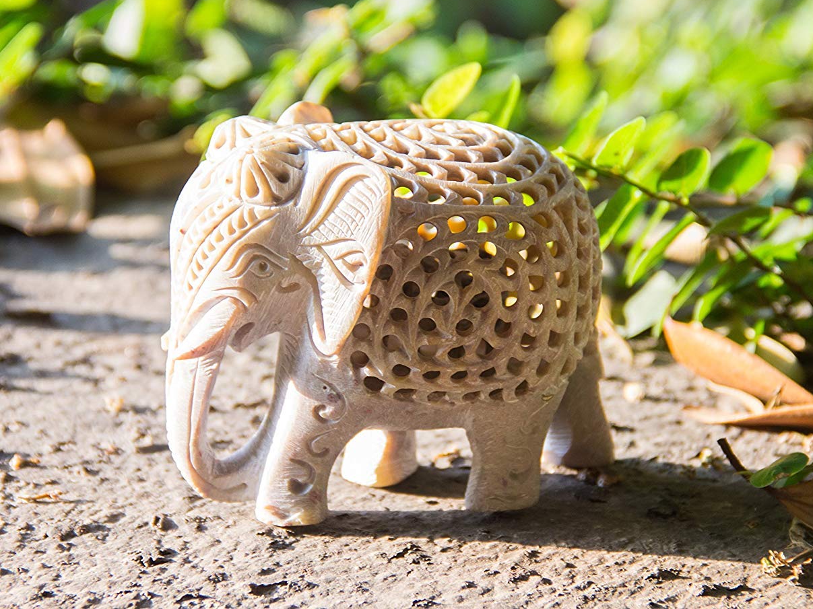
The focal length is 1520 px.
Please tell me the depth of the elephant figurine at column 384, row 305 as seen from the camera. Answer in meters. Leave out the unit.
0.291
